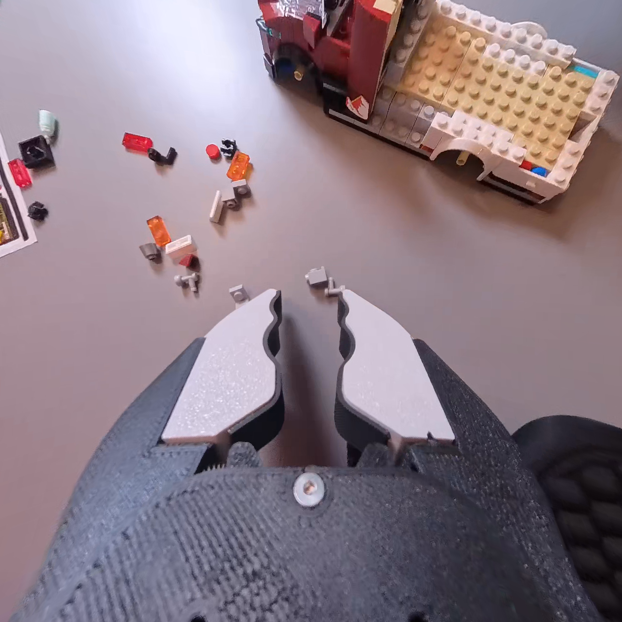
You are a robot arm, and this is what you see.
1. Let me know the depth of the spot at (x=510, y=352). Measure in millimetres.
Approximately 146 millimetres
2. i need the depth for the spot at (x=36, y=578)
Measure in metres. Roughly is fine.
Approximately 0.15 metres
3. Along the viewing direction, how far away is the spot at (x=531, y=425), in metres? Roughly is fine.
Approximately 0.14 metres
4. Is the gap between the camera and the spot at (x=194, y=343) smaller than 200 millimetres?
Yes
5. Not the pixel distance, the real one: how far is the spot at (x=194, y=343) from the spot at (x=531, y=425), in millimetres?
Approximately 173 millimetres
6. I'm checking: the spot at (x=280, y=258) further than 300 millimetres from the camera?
No
